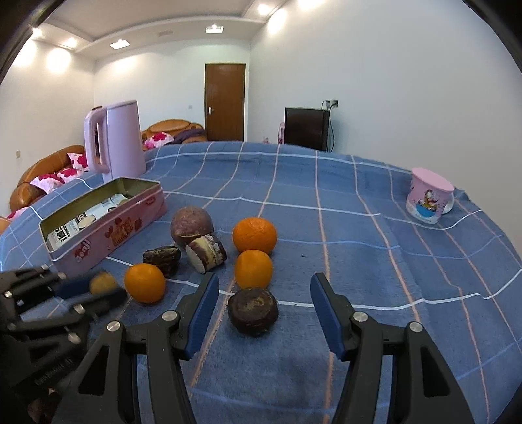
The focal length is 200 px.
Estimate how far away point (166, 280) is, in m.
0.174
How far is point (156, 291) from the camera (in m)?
0.144
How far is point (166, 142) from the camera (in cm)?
294.2
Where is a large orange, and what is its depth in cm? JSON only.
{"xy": [253, 233], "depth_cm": 19.9}
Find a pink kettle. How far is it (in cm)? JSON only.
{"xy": [113, 133], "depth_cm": 35.3}
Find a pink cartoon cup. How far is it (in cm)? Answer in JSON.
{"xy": [430, 195], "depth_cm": 26.8}
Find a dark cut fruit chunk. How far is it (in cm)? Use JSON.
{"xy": [253, 308], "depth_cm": 13.4}
